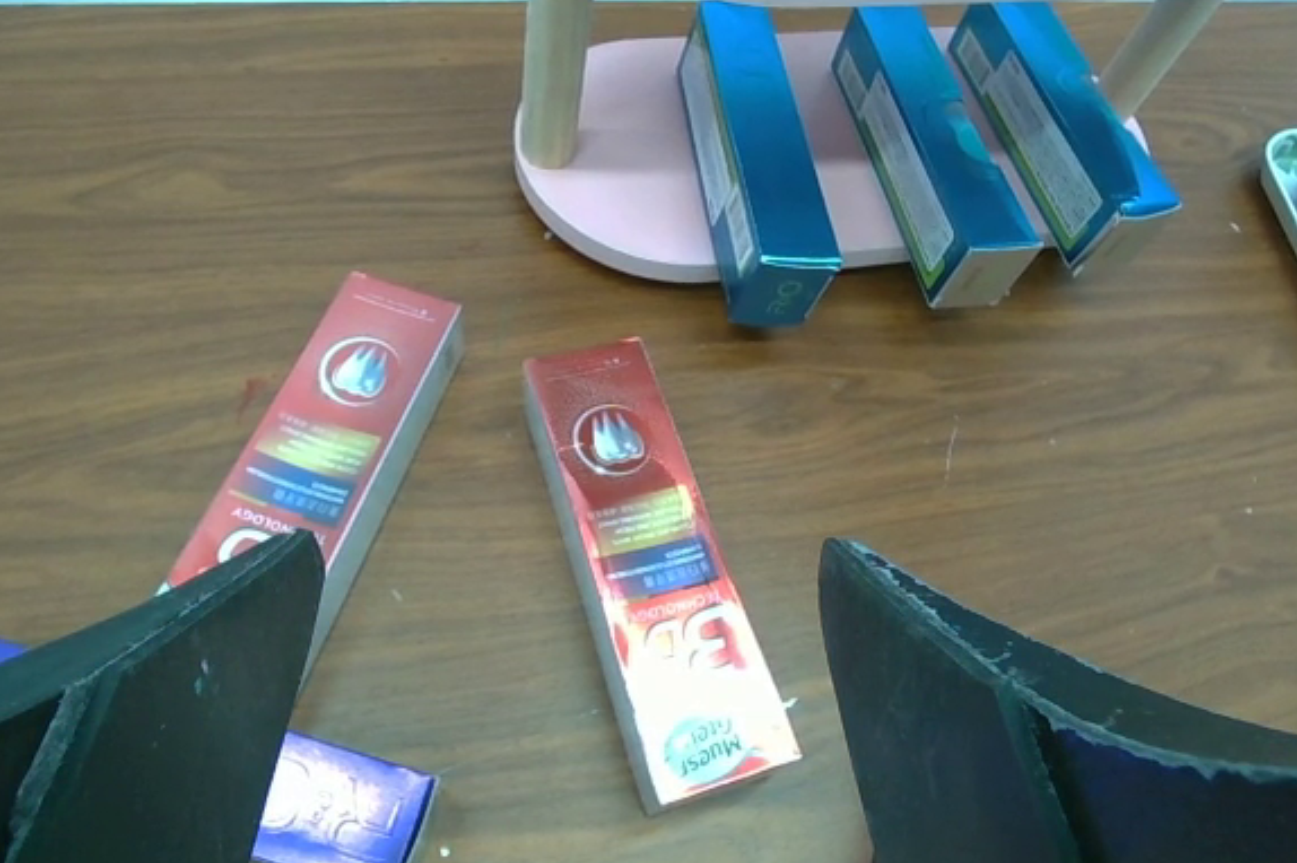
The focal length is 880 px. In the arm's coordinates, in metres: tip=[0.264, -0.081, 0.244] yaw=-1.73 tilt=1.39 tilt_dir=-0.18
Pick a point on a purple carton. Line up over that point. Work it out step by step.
Purple carton: pixel (346, 812)
Going straight down, the gripper lands at: (531, 783)
Gap right in the image ≈ -0.062 m
Gap up in the image ≈ -0.017 m
Image right, in the arm's axes = (cos(yaw), sin(yaw)) = (cos(-1.73), sin(-1.73)) = (-0.159, -0.987)
Image up, in the arm's axes = (-sin(yaw), cos(yaw)) = (0.987, -0.159)
Move = gap right × image right + gap up × image up = -0.062 × (-0.159, -0.987) + (-0.017) × (0.987, -0.159) = (-0.007, 0.064) m
New position = tip + move = (0.264, -0.081) + (-0.007, 0.064) = (0.257, -0.017) m
Distance to move = √((-0.007)² + 0.064²) = 0.064 m
Already lined up (within 0.02 m)? 0.064 ≥ 0.02, so no
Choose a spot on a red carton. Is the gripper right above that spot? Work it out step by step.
Red carton: pixel (699, 708)
Going straight down, the gripper lands at: (531, 783)
Gap right in the image ≈ 0.060 m
Gap up in the image ≈ 0.021 m
Image right, in the arm's axes = (cos(yaw), sin(yaw)) = (cos(-1.73), sin(-1.73)) = (-0.159, -0.987)
Image up, in the arm's axes = (-sin(yaw), cos(yaw)) = (0.987, -0.159)
Move = gap right × image right + gap up × image up = 0.060 × (-0.159, -0.987) + 0.021 × (0.987, -0.159) = (0.011, -0.063) m
New position = tip + move = (0.264, -0.081) + (0.011, -0.063) = (0.275, -0.144) m
Distance to move = √(0.011² + (-0.063)²) = 0.064 m
Lined up (within 0.02 m)? 0.064 ≥ 0.02, so no
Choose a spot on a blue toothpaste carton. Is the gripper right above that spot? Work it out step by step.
Blue toothpaste carton: pixel (773, 240)
Going straight down, the gripper lands at: (531, 783)
Gap right in the image ≈ 0.099 m
Gap up in the image ≈ 0.221 m
Image right, in the arm's axes = (cos(yaw), sin(yaw)) = (cos(-1.73), sin(-1.73)) = (-0.159, -0.987)
Image up, in the arm's axes = (-sin(yaw), cos(yaw)) = (0.987, -0.159)
Move = gap right × image right + gap up × image up = 0.099 × (-0.159, -0.987) + 0.221 × (0.987, -0.159) = (0.202, -0.133) m
New position = tip + move = (0.264, -0.081) + (0.202, -0.133) = (0.466, -0.214) m
Distance to move = √(0.202² + (-0.133)²) = 0.242 m
Lined up (within 0.02 m)? 0.242 ≥ 0.02, so no
